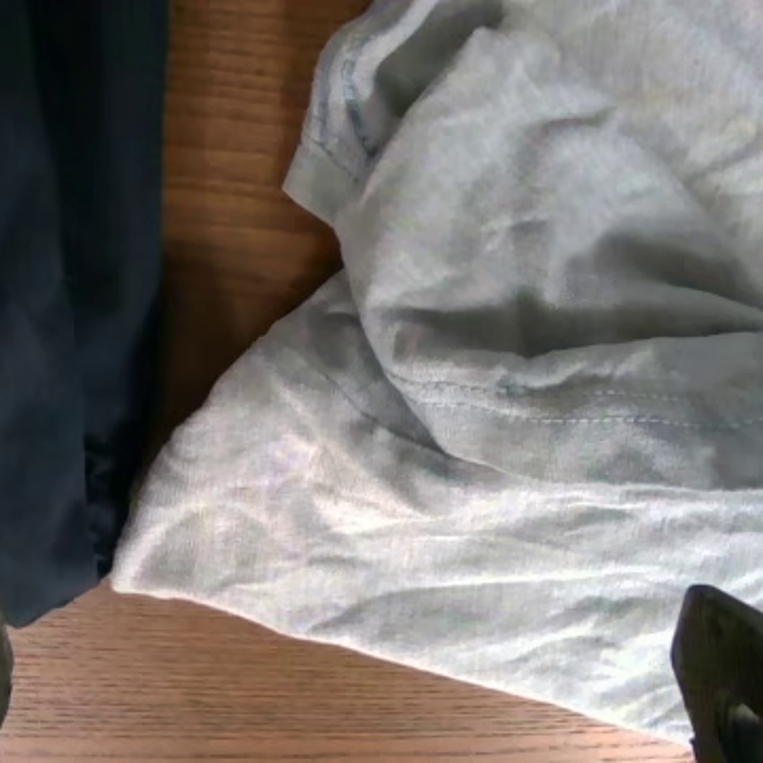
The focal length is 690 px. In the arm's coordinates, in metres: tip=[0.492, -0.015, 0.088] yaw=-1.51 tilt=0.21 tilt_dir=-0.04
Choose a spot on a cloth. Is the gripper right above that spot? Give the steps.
Cloth: pixel (645, 374)
Where the gripper would land: (338, 459)
Offset right in the image ≈ 0.067 m
Offset up in the image ≈ 0.021 m
Image right, in the arm's axes = (cos(yaw), sin(yaw)) = (cos(-1.51), sin(-1.51)) = (0.061, -0.998)
Image up, in the arm's axes = (-sin(yaw), cos(yaw)) = (0.998, 0.061)
Move = offset right × image right + offset up × image up = 0.067 × (0.061, -0.998) + 0.021 × (0.998, 0.061) = (0.025, -0.066) m
Goal = tip + move = (0.492, -0.015) + (0.025, -0.066) = (0.517, -0.081) m
Length of the move = √(0.025² + (-0.066)²) = 0.071 m
Lined up (within 0.02 m)? 0.071 ≥ 0.02, so no
